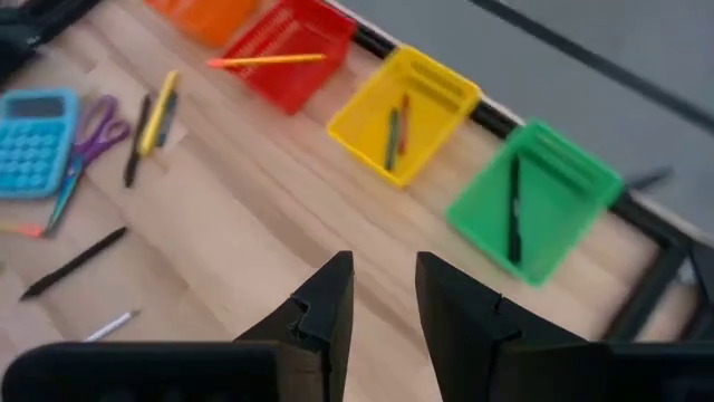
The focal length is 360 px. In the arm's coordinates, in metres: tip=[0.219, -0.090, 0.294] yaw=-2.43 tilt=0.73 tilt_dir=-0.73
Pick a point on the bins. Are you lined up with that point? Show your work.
Bins: pixel (407, 112)
Going straight down, the gripper lands at: (396, 320)
Error right in the image ≈ 0.025 m
Error up in the image ≈ 0.259 m
Image right, in the arm's axes = (cos(yaw), sin(yaw)) = (cos(-2.43), sin(-2.43)) = (-0.757, -0.653)
Image up, in the arm's axes = (-sin(yaw), cos(yaw)) = (0.653, -0.757)
Move = error right · image right + error up · image up = 0.025 · (-0.757, -0.653) + 0.259 · (0.653, -0.757) = (0.150, -0.212) m
New position = tip + move = (0.219, -0.090) + (0.150, -0.212) = (0.369, -0.302) m
Distance to move = √(0.150² + (-0.212)²) = 0.260 m
Lined up (within 0.02 m)? 0.260 ≥ 0.02, so no
